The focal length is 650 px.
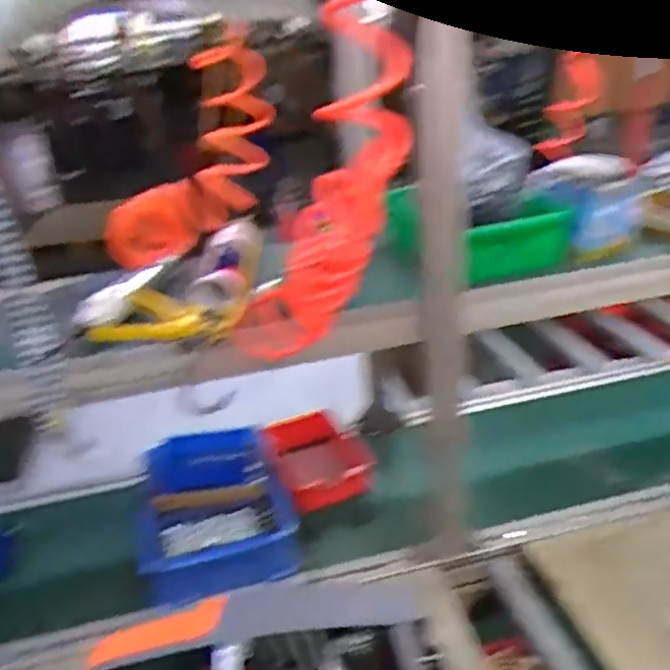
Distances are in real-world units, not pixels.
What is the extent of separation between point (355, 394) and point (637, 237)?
57.7 centimetres

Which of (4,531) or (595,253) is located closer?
(595,253)

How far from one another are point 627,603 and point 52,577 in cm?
82.7

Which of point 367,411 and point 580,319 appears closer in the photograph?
point 367,411

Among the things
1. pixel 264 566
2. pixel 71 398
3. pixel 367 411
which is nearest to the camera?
pixel 71 398

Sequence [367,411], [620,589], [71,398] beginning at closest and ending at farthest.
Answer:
[71,398]
[620,589]
[367,411]

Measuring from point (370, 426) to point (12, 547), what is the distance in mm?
651

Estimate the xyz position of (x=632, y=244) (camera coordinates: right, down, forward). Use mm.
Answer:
(397, -121, 870)

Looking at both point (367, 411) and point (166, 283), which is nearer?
point (166, 283)

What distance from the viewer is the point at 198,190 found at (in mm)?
1103

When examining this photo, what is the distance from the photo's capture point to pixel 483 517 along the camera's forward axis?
1136mm

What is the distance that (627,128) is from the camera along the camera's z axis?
6.007ft

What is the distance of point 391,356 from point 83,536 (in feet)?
2.00

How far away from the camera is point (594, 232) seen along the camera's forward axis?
32.95 inches

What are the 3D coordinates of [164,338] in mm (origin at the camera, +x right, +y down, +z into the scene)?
(-183, 4, 702)

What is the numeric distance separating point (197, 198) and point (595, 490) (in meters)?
0.86

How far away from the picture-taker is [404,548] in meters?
0.95

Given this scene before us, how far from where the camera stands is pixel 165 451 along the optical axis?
1106mm

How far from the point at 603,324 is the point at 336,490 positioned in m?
0.94

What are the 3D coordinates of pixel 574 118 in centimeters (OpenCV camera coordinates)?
(67.7, -61.4, 185.0)

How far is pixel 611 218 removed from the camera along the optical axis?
0.81 meters

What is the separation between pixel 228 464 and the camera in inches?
44.98

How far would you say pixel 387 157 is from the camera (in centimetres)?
65.1
